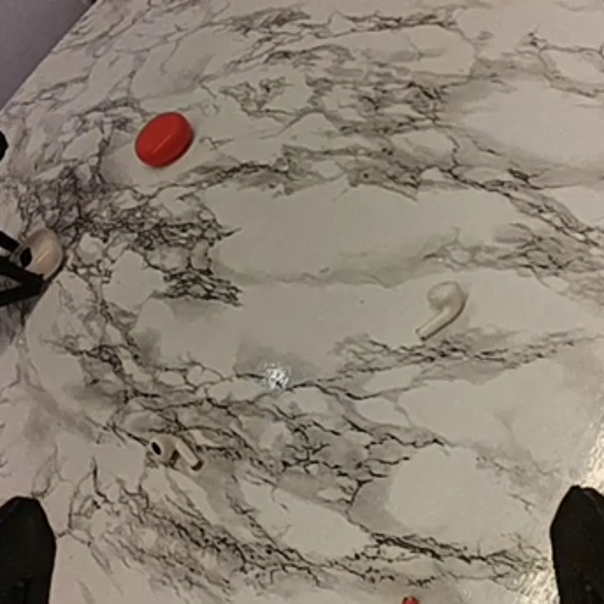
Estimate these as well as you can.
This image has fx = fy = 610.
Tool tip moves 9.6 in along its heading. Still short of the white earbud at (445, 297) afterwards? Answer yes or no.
No.
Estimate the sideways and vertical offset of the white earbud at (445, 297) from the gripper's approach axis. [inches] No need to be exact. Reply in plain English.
Move 3 in right and 3 in down.
